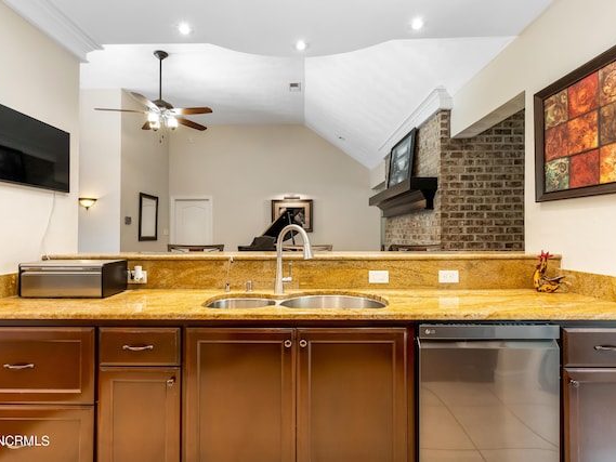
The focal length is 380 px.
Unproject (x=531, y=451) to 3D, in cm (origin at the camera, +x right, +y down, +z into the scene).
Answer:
(93, 92, 161)

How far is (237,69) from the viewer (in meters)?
4.95

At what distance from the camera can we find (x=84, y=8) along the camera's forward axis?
2081 mm

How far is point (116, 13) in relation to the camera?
2.14 m

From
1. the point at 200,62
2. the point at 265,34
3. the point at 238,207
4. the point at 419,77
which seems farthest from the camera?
the point at 238,207

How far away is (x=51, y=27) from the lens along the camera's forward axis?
2.17 m

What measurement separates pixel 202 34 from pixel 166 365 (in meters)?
1.97

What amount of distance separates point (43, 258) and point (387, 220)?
17.1 feet

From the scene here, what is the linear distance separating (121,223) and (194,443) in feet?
14.7

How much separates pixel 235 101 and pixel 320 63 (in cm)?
211

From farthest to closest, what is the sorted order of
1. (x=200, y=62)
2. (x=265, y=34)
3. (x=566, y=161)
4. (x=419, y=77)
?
(x=200, y=62)
(x=419, y=77)
(x=265, y=34)
(x=566, y=161)

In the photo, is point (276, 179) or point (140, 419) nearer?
point (140, 419)

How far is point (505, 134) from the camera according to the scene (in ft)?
12.1

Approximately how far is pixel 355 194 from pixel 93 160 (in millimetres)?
4762

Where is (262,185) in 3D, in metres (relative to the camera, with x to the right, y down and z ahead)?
(-0.94, -0.94, 7.76)

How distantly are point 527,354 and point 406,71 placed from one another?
2957mm

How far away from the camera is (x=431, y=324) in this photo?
163 cm

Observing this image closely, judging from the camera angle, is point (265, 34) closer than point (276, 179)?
Yes

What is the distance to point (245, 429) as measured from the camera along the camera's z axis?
63.5 inches

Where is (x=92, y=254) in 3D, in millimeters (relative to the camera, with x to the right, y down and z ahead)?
(-1372, 151, 2376)

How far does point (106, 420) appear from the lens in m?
1.58

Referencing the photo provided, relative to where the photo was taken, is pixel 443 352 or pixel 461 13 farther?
pixel 461 13

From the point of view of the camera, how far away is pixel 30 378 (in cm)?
158
